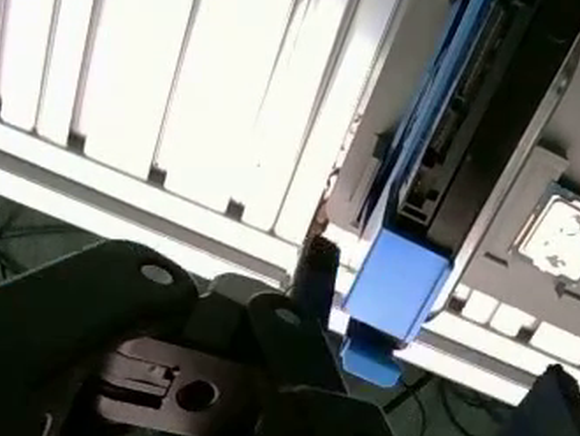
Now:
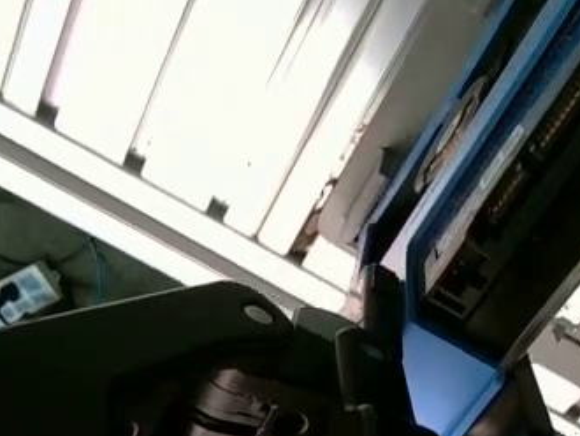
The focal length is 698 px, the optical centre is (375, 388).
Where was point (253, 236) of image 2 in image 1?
[270, 230]
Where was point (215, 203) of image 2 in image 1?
[232, 204]
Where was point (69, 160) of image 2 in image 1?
[100, 182]
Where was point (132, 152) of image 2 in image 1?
[155, 166]
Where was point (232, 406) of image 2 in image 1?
moved
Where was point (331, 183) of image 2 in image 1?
[335, 173]
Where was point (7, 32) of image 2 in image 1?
[35, 74]
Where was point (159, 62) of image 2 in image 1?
[168, 83]
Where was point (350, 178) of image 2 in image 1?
[351, 166]
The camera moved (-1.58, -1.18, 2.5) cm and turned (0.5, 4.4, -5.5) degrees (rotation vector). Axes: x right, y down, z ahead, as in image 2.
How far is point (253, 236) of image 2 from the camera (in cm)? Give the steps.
Same point in image 1: (270, 230)
Lens distortion: small
Without the rotation = (270, 230) rotated by (-0.5, -4.4, 5.5) degrees = (230, 222)
Parallax in x = 230 - 253 = -23 px
Pixels from centre = 230 - 375 = -145 px
Depth = (focal length * move right - pixels from centre * move ahead) / parallax = (698 * (-1.58) - (-145) * 2.5) / (-23) = (-1102.84 - (-362.5)) / (-23) = -740.34 / (-23) = 32.2 cm
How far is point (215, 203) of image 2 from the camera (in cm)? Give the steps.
Same point in image 1: (232, 204)
Lens distortion: small
Without the rotation = (232, 204) rotated by (-0.5, -4.4, 5.5) degrees = (194, 192)
Parallax in x = 194 - 215 = -21 px
Pixels from centre = 194 - 375 = -181 px
Depth = (focal length * move right - pixels from centre * move ahead) / parallax = (698 * (-1.58) - (-181) * 2.5) / (-21) = (-1102.84 - (-452.5)) / (-21) = -650.34 / (-21) = 31.0 cm
